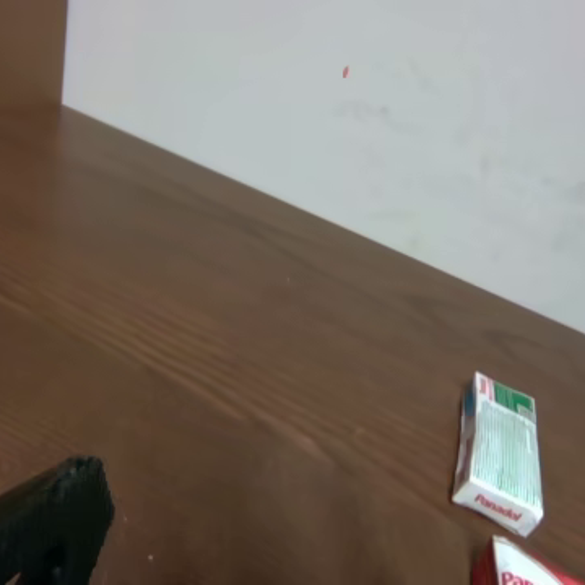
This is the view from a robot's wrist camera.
From the lens, the green-and-white box is about 32.5cm away.
In reality, the green-and-white box is 5.2cm wide.
